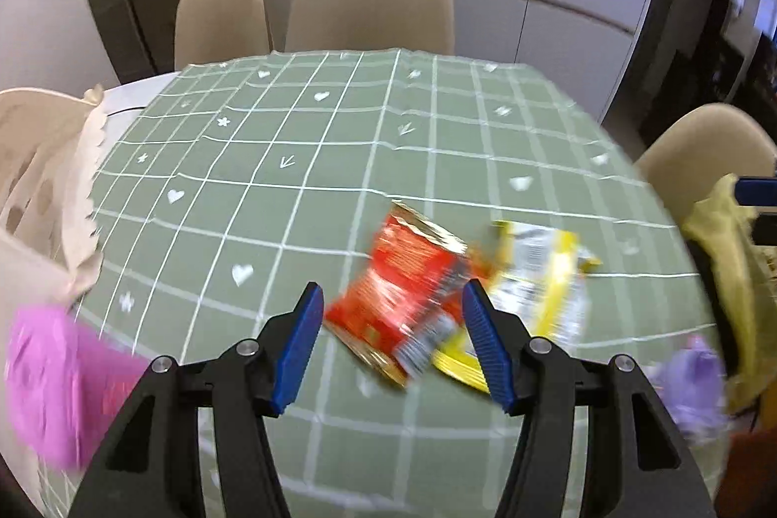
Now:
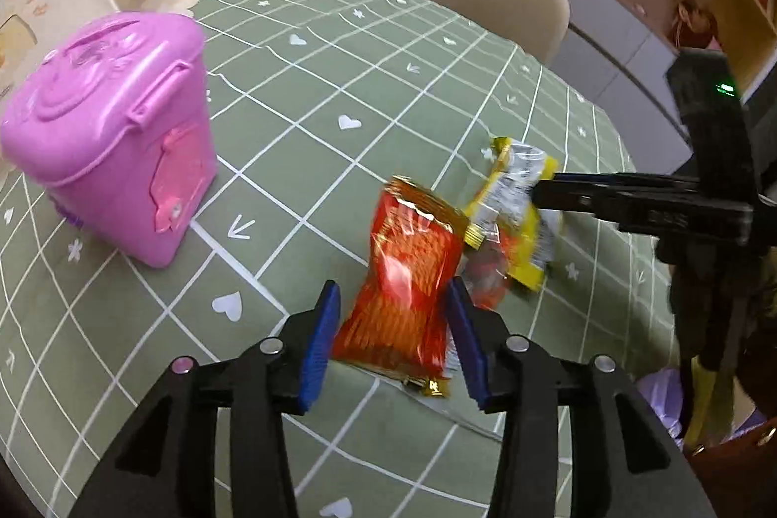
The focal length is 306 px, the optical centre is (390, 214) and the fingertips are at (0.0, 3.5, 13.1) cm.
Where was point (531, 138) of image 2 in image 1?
[438, 166]
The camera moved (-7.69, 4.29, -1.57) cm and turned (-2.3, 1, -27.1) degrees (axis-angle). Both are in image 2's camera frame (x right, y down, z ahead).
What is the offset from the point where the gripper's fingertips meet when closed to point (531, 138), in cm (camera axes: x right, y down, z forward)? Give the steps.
In image 1: (438, 166)
Lens distortion: too large to triangulate
Depth ~ 24.7 cm
Right of the camera ~ 12.6 cm
Down from the camera ~ -6.8 cm
Offset = (right, down, depth) - fingertips = (12.6, -6.8, 24.7) - (0.0, 3.5, 13.1) = (12.6, -10.3, 11.6) cm
Is that point where the fingertips would close? no
